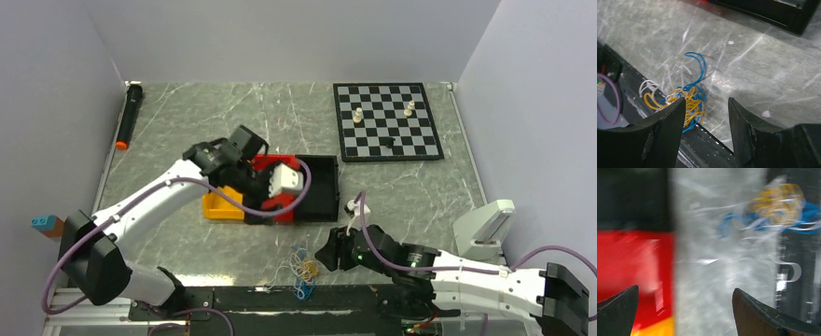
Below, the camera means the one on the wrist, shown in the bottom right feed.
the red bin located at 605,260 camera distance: 284 millimeters
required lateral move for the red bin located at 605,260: Left
